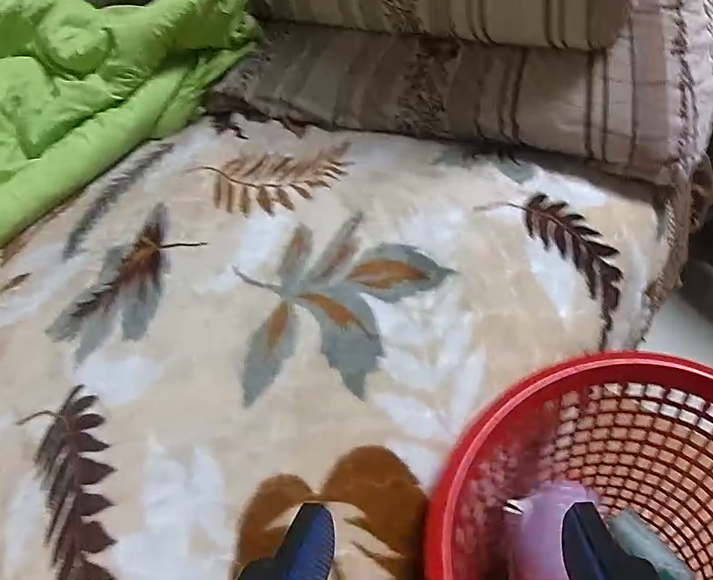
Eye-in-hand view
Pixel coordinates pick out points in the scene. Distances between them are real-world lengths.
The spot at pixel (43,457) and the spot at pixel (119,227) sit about 0.251m from each other.
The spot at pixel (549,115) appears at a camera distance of 0.396m.
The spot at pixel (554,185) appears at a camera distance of 0.392m.
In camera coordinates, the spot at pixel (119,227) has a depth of 0.440m.
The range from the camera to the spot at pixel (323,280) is 0.329m.
